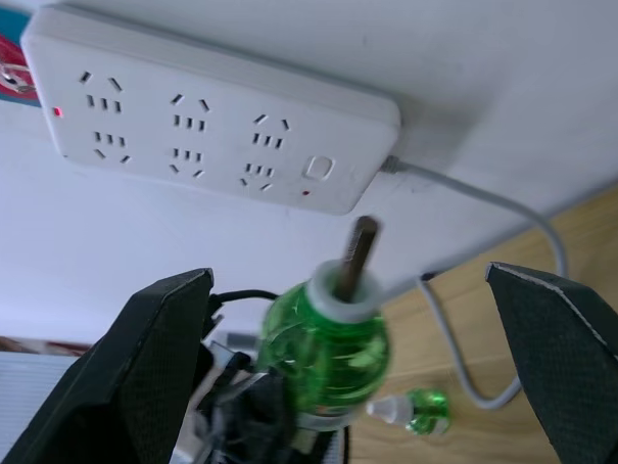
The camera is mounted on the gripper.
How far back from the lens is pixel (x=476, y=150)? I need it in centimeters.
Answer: The depth is 28.0 centimeters.
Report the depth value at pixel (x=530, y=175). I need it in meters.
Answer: I'd say 0.303 meters.
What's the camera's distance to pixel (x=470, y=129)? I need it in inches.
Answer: Maybe 10.3 inches.
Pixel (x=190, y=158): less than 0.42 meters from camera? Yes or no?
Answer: Yes.
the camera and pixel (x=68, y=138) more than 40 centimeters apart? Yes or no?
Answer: No.
